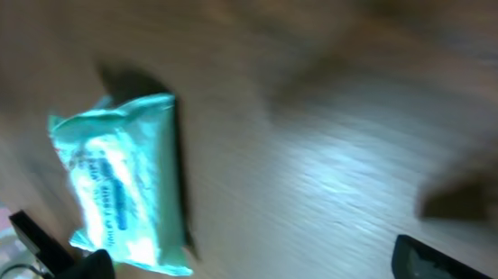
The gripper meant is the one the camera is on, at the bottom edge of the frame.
<question>Measure the sideways offset of the green packet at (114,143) from the jaws. Give it in centimetres. Positive means right.</question>
<answer>-6.5</answer>
<question>How much up or down, in end-effector terms, separates the jaws' aim from the green packet (centimetres)? Use signs: + is up.</question>
<answer>1.9</answer>
<question>How far forward, along the gripper's axis, is the green packet from the tips of the jaws (centimetres)?</question>
<answer>6.3</answer>
